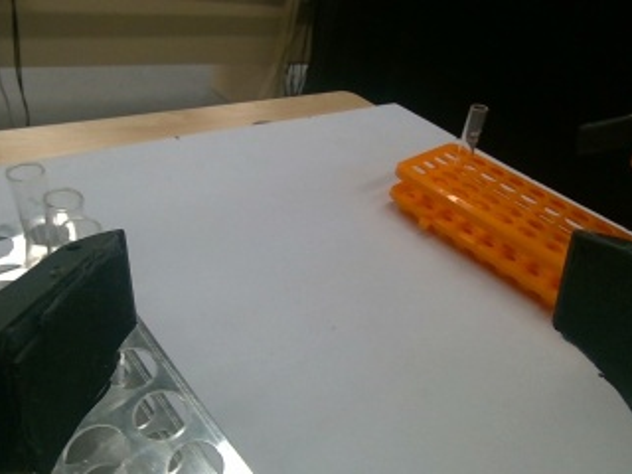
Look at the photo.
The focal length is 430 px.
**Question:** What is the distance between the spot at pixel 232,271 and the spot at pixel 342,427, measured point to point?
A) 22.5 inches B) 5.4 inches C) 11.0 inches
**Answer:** B

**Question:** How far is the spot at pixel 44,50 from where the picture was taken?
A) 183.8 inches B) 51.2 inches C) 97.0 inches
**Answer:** B

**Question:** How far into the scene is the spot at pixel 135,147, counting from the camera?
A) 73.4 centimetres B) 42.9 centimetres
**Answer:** B

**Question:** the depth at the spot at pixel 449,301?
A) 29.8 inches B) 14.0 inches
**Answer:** B

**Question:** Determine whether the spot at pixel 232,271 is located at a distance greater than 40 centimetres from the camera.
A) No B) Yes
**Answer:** A

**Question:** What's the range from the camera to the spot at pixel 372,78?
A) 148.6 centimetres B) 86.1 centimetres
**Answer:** A

